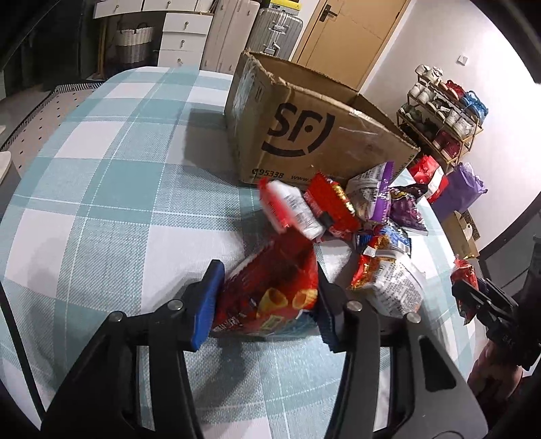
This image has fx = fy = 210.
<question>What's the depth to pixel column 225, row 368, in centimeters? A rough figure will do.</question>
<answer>Approx. 10 cm.</answer>
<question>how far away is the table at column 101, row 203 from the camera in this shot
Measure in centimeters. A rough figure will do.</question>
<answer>Approx. 14 cm.</answer>
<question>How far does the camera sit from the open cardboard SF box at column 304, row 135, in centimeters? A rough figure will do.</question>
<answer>Approx. 16 cm.</answer>
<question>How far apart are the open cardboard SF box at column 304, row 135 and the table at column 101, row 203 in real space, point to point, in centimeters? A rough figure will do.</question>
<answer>Approx. 18 cm.</answer>
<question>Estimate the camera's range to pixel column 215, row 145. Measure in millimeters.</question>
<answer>Approx. 231 mm.</answer>
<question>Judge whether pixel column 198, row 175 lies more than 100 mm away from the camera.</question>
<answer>Yes.</answer>
